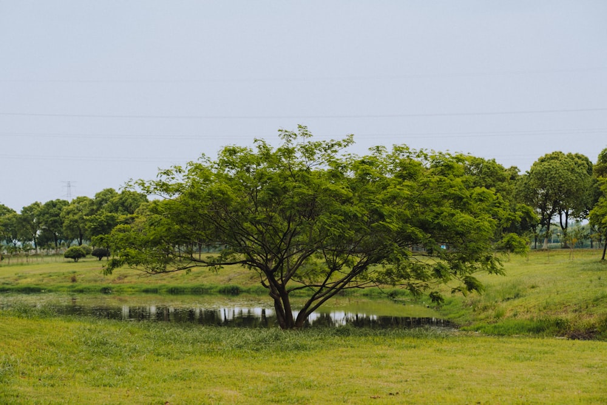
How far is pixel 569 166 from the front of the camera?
2432 inches

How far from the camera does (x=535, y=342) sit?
18000 mm

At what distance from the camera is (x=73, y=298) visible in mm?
45156

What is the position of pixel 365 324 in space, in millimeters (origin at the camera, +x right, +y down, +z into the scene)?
(3938, 7799, 30844)

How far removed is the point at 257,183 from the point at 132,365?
10360 millimetres

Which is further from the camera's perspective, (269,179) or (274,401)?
(269,179)

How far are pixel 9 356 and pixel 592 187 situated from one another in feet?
228

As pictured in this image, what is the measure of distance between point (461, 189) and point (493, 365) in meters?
9.48

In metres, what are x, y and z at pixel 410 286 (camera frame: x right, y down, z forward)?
(5.29, 4.13, 23.81)

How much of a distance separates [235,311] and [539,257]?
3543 centimetres

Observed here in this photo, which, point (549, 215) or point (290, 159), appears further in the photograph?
point (549, 215)

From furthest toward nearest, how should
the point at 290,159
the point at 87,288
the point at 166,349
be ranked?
the point at 87,288
the point at 290,159
the point at 166,349

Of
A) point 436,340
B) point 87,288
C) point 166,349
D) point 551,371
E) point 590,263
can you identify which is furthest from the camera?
point 87,288

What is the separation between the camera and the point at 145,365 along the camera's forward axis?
1347cm

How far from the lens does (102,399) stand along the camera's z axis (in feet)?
32.7

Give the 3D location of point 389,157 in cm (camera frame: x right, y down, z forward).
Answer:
(405, -212, 2273)

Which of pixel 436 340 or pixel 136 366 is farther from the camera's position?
pixel 436 340

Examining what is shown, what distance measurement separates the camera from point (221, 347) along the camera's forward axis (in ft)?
54.7

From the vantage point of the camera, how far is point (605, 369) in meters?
12.7

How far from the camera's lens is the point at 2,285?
5178 cm

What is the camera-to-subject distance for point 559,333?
21438 millimetres

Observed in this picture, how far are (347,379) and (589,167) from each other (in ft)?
232

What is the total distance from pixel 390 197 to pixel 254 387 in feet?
38.0
